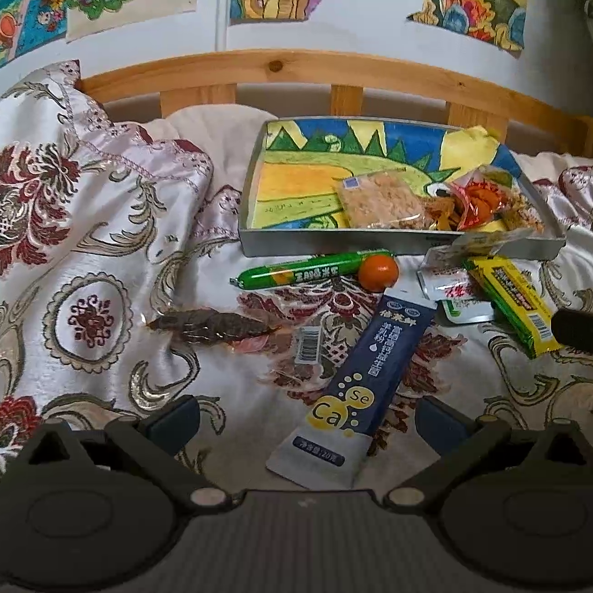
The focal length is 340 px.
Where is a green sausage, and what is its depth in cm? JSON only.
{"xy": [313, 272], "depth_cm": 27.9}
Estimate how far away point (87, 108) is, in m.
0.321
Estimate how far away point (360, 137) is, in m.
0.433
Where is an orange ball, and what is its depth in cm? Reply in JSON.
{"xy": [377, 273], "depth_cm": 26.5}
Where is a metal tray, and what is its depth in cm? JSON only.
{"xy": [397, 249], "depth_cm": 30.1}
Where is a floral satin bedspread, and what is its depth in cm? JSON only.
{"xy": [55, 274], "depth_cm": 19.2}
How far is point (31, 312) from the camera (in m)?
0.167
